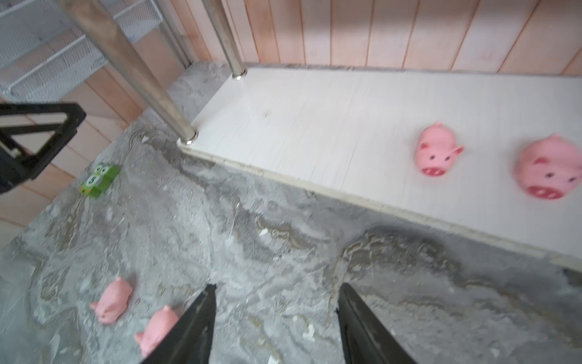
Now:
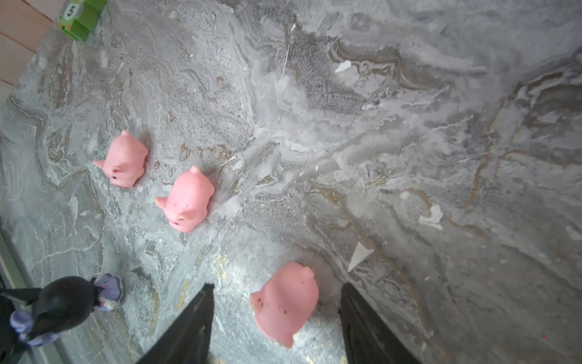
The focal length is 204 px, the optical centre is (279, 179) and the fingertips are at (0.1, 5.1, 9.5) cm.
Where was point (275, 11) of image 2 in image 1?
[228, 194]
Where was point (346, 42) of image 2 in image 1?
[265, 217]
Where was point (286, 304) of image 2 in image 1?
out of view
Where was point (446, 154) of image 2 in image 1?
[314, 289]
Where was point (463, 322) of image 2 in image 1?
out of view
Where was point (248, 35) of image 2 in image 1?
[212, 207]
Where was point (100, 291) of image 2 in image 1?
out of view
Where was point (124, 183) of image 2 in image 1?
[109, 320]
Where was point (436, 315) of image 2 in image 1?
out of view
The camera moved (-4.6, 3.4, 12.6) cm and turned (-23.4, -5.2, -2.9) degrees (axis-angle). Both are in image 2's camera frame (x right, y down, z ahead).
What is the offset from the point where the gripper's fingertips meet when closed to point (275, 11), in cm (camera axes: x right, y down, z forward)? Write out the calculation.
Same point in image 1: (228, 194)
Lens distortion: small, but non-square pixels can throw off triangulation
Depth by eye ≈ 19.6 cm
Right of the camera ≈ -0.3 cm
Down from the camera ≈ -15.0 cm
Offset = (right, down, depth) - fingertips = (-0.3, -15.0, 19.6) - (0.1, 5.1, 9.5) = (-0.4, -20.1, 10.1) cm
Would the fingertips close on that exact spot? no
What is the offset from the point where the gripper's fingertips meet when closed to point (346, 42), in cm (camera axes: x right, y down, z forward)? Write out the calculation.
Same point in image 1: (265, 217)
Lens distortion: small, but non-square pixels can throw off triangulation
Depth by eye ≈ 16.6 cm
Right of the camera ≈ 5.5 cm
Down from the camera ≈ -10.5 cm
Offset = (right, down, depth) - fingertips = (5.5, -10.5, 16.6) - (0.1, 5.1, 9.5) = (5.4, -15.6, 7.1) cm
Would the fingertips close on that exact spot? no
